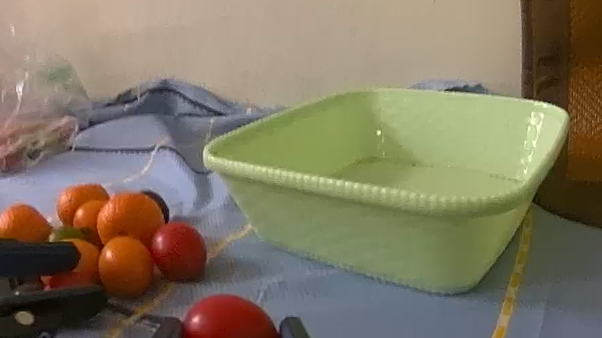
Q1. A puck slides from the loose red tomato near x=178, y=252 horizontally toward the right border of the image. Will it go over the image's central vertical line?
A1. Yes

Q2. Want the loose red tomato near x=178, y=252 closer to the image centre? Push it from which side, right or left?
A2. Left

